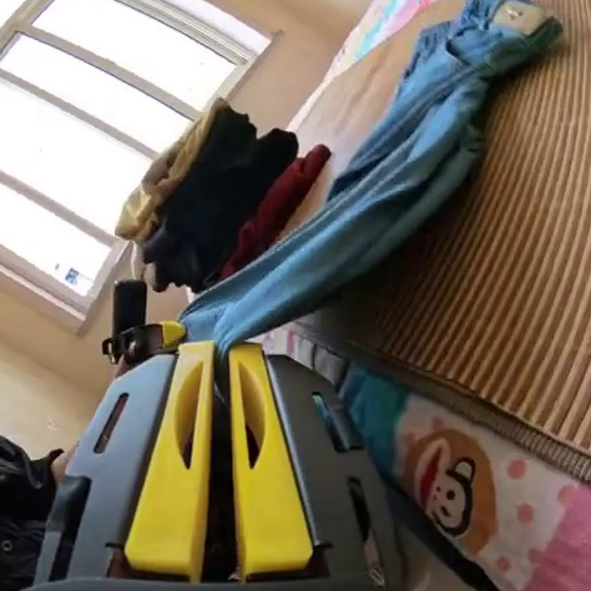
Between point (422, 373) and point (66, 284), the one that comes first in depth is point (422, 373).
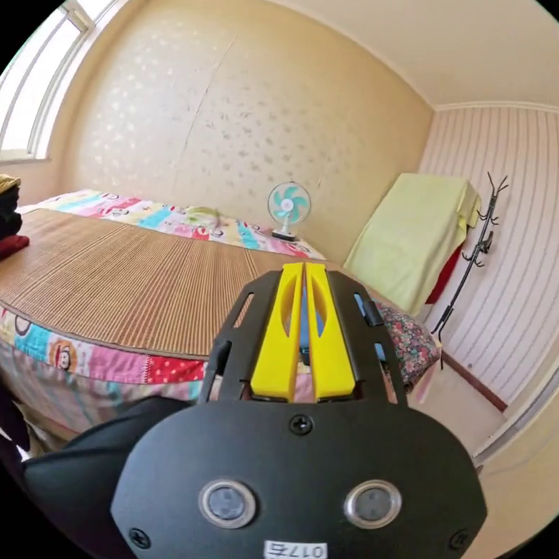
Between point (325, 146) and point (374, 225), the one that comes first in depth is point (325, 146).
